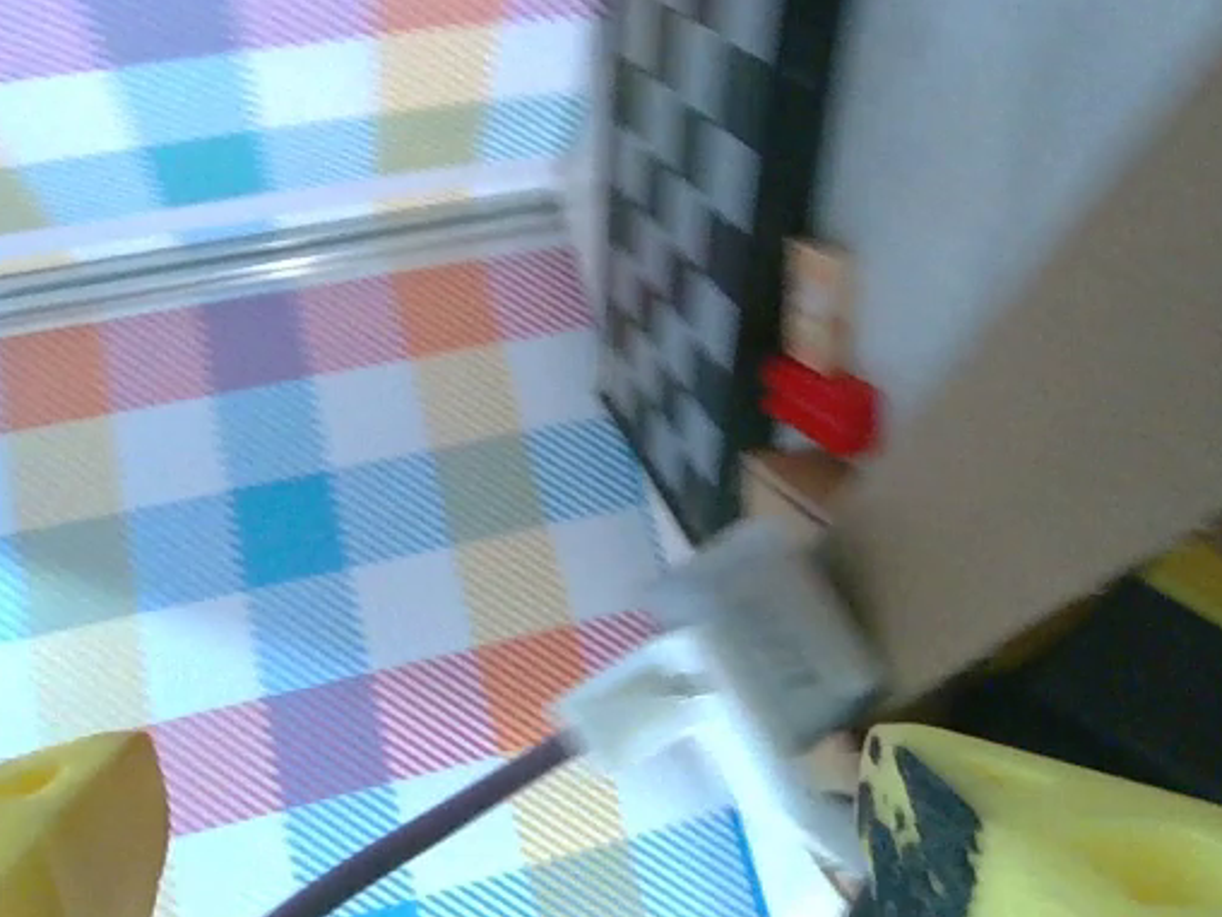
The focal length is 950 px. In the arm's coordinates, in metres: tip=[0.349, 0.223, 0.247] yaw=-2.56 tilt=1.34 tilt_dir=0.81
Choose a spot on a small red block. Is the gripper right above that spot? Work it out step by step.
Small red block: at (821, 403)
Where the gripper would land: (1179, 616)
Offset right in the image: about -0.258 m
Offset up in the image: about -0.193 m (as if seen from straight overhead; perspective puts the point's pixel above the landing spot)
Image right, in the arm's axes = (cos(yaw), sin(yaw)) = (cos(-2.56), sin(-2.56)) = (-0.836, -0.549)
Image up, in the arm's axes = (-sin(yaw), cos(yaw)) = (0.549, -0.836)
Move = offset right * image right + offset up * image up = -0.258 * (-0.836, -0.549) + (-0.193) * (0.549, -0.836) = (0.110, 0.303) m
Goal = tip + move = (0.349, 0.223) + (0.110, 0.303) = (0.459, 0.526) m
Distance to move = sqrt(0.110^2 + 0.303^2) = 0.322 m
Lined up (within 0.02 m)? 0.322 >= 0.02, so no
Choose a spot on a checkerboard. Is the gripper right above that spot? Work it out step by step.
Checkerboard: at (696, 203)
Where the gripper would land: (1179, 616)
Offset right in the image: about -0.365 m
Offset up in the image: about -0.136 m (as if seen from straight overhead; perspective puts the point's pixel above the landing spot)
Image right, in the arm's axes = (cos(yaw), sin(yaw)) = (cos(-2.56), sin(-2.56)) = (-0.836, -0.549)
Image up, in the arm's axes = (-sin(yaw), cos(yaw)) = (0.549, -0.836)
Move = offset right * image right + offset up * image up = -0.365 * (-0.836, -0.549) + (-0.136) * (0.549, -0.836) = (0.230, 0.314) m
Goal = tip + move = (0.349, 0.223) + (0.230, 0.314) = (0.579, 0.537) m
Distance to move = sqrt(0.230^2 + 0.314^2) = 0.389 m
Lined up (within 0.02 m)? 0.389 >= 0.02, so no
